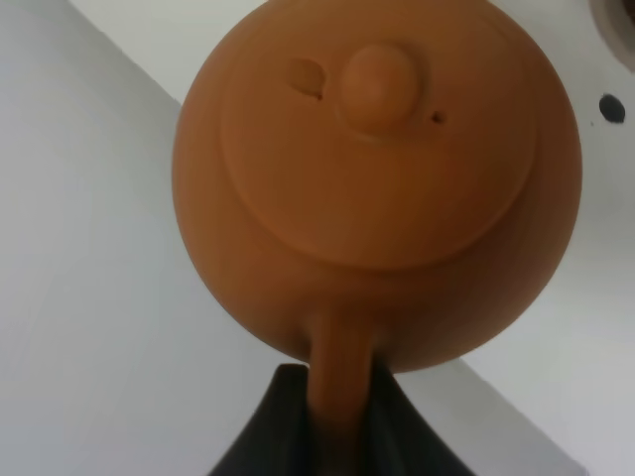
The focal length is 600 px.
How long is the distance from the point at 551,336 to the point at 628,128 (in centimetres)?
13.0

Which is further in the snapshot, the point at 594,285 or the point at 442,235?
the point at 594,285

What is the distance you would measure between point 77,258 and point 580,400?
0.994 ft

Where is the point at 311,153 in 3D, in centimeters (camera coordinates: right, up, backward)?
(-0.1, 1.3, -9.9)

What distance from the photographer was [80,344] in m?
0.37

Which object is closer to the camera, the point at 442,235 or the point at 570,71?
the point at 442,235

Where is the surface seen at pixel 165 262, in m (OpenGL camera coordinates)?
(-0.098, -0.018, -0.393)

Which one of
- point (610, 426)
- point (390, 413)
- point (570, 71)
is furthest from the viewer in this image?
point (610, 426)

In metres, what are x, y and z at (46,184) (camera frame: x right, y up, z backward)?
(-0.175, 0.032, -0.394)

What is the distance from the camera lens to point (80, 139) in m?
0.41

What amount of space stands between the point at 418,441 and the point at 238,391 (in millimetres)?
315

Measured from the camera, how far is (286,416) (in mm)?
83

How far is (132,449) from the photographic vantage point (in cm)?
35.4

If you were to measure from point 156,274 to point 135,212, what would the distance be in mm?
44

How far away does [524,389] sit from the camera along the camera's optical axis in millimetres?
341

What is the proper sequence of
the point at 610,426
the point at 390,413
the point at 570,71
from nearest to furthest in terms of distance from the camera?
the point at 390,413 → the point at 570,71 → the point at 610,426

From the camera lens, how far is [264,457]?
73 mm

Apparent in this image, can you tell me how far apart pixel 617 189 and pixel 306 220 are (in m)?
0.17

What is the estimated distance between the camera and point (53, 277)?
1.237ft

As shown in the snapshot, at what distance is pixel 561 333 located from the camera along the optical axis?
0.974 feet

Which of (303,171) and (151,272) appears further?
(151,272)

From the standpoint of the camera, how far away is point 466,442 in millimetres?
360

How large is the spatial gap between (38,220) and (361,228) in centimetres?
34.3
